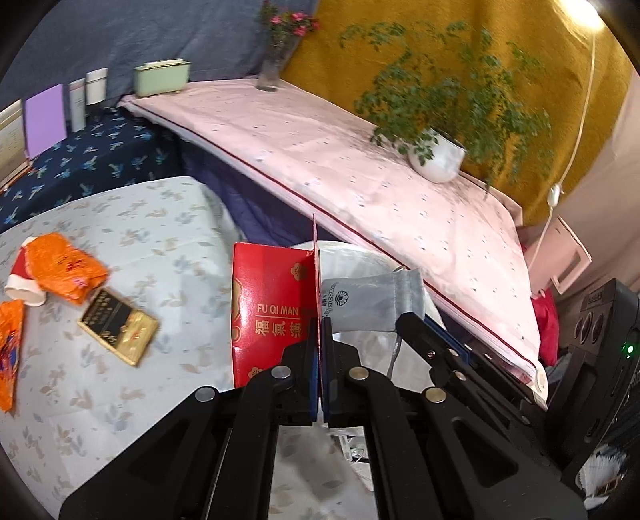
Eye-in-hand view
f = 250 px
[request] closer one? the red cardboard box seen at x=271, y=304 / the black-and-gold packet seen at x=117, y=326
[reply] the red cardboard box
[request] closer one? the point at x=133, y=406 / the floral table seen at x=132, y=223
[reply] the point at x=133, y=406
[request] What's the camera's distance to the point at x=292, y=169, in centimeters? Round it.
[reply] 39 centimeters
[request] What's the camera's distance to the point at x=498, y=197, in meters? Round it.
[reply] 0.72 meters
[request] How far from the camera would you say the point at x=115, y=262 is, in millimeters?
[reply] 227 millimeters
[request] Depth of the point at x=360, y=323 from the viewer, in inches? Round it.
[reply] 7 inches
